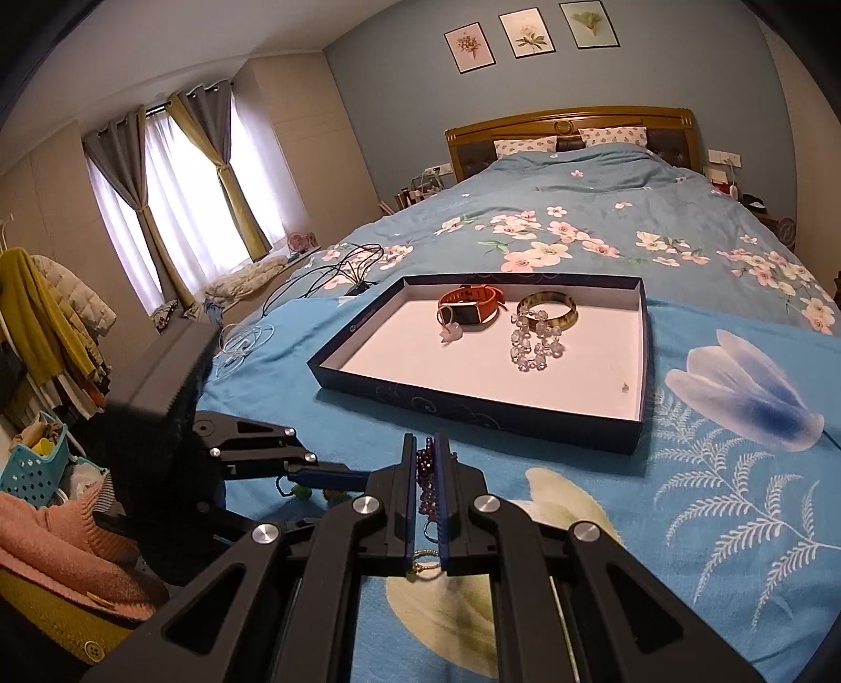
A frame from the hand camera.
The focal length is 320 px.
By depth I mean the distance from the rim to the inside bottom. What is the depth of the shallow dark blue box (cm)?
2.8
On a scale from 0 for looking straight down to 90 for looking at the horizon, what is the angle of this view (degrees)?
59
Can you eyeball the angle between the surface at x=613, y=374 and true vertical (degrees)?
89
